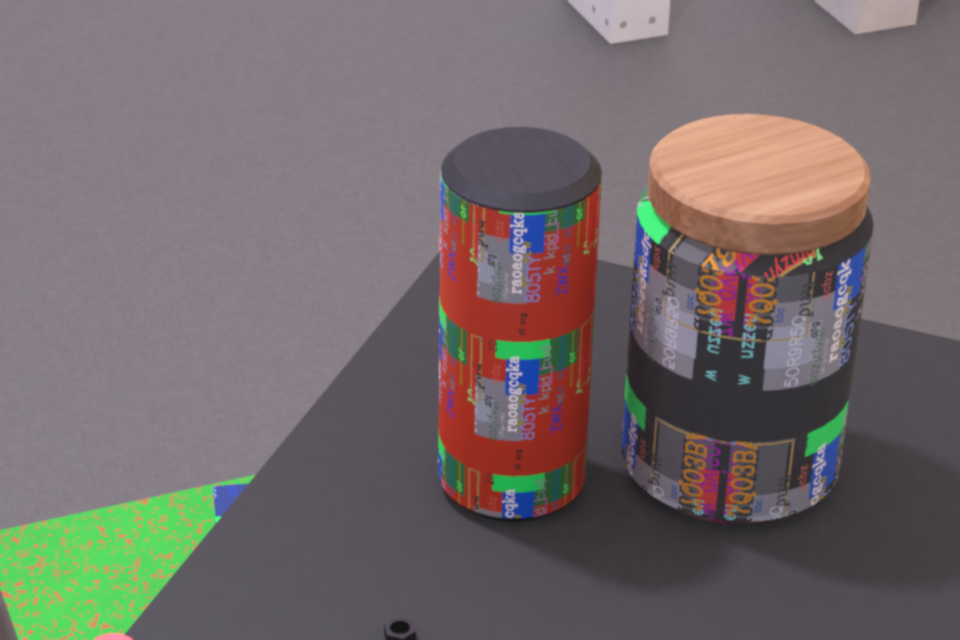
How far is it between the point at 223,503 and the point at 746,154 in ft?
1.943

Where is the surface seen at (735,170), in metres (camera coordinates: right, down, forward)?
(0.085, -0.050, 0.703)

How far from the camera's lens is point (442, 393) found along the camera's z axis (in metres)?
0.735

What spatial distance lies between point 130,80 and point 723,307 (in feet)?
8.253

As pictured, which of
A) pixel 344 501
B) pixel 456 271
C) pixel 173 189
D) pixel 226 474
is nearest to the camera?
pixel 456 271

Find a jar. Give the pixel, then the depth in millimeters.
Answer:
(745, 316), 694 millimeters

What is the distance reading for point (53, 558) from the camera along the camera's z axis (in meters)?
1.228

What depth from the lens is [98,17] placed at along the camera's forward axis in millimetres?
3292

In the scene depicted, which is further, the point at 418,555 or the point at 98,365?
the point at 98,365

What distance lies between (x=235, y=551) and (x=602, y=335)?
0.632ft

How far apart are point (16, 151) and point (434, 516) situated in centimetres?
228.6

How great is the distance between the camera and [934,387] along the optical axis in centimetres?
82.2

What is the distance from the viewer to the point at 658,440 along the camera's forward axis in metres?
0.738

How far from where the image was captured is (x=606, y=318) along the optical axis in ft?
2.820

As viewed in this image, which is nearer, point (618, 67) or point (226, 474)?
point (226, 474)

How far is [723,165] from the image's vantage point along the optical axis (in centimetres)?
70.6

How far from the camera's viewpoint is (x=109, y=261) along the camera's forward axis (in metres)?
2.690

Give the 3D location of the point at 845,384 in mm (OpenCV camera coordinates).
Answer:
(127, 22, 732)
